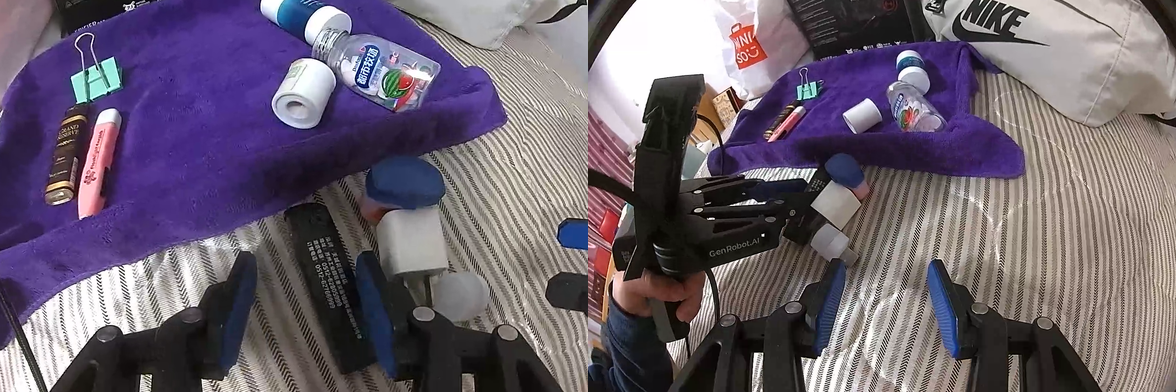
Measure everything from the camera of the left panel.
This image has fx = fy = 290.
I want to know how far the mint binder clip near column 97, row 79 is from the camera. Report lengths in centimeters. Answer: 16.9 centimeters.
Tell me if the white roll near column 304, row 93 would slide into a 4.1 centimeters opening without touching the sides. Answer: Yes.
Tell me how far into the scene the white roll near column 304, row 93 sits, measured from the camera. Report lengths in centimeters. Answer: 14.6 centimeters.
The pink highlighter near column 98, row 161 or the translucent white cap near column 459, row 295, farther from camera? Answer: The pink highlighter.
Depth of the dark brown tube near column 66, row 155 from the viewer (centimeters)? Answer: 13.9 centimeters.
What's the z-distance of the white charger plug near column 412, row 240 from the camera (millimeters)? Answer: 116 millimeters.
